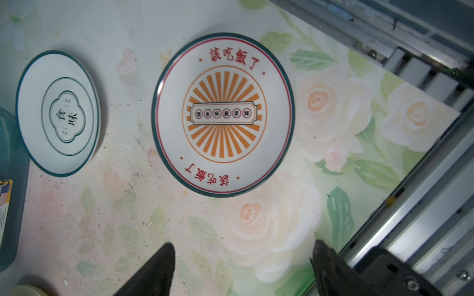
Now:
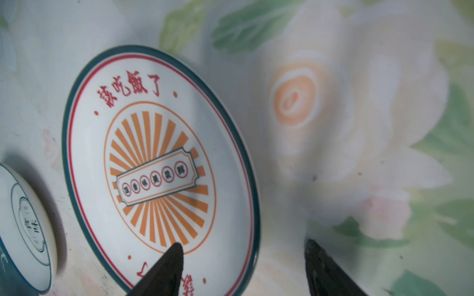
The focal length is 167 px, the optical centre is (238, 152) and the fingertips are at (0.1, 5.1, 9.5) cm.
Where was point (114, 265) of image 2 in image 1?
[170, 161]
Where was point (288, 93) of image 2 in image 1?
[316, 96]
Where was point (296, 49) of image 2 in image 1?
[326, 79]
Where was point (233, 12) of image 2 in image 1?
[305, 50]
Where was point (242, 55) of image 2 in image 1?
[301, 71]
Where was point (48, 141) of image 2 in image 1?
[127, 58]
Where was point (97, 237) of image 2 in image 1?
[161, 140]
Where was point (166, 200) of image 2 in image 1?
[228, 127]
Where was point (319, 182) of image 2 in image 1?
[315, 140]
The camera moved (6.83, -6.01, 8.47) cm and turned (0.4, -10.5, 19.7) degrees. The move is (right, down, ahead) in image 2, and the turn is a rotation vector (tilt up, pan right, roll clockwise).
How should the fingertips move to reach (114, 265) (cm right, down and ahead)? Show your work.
Match in image 1: (170, 161)
Lens distortion: small
Corrected for the turn = (170, 161) rotated by (-0.4, 10.5, -19.7) degrees = (210, 178)
Shift in x = 210 - 114 = 96 px
Pixels from centre = 210 - 238 = -28 px
Depth = (focal length * move right - pixels from centre * move ahead) / shift = (167 * 6.83 - (-28) * 8.47) / 96 = (1140.61 - (-237.16)) / 96 = 1377.77 / 96 = 14.4 cm
Right of the camera: about -10.8 cm
Down from the camera: about 9.1 cm
Offset = (right, down, depth) - fingertips = (-10.8, 9.1, 14.4) - (0.1, 5.1, 9.5) = (-10.9, 4.0, 4.9) cm
Between the fingers? no
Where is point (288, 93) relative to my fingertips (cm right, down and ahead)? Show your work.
Match in image 1: (316, 96)
Lens distortion: small
Corrected for the turn = (316, 96) rotated by (-0.4, 10.5, -19.7) degrees = (329, 61)
Shift in x = 329 - 288 = 41 px
Pixels from centre = 329 - 238 = 91 px
Depth = (focal length * move right - pixels from centre * move ahead) / shift = (167 * 6.83 - 91 * 8.47) / 41 = (1140.61 - 770.77) / 41 = 369.84 / 41 = 9.0 cm
Right of the camera: about 2.7 cm
Down from the camera: about -3.0 cm
Offset = (right, down, depth) - fingertips = (2.7, -3.0, 9.0) - (0.1, 5.1, 9.5) = (2.6, -8.1, -0.5) cm
Between the fingers? no
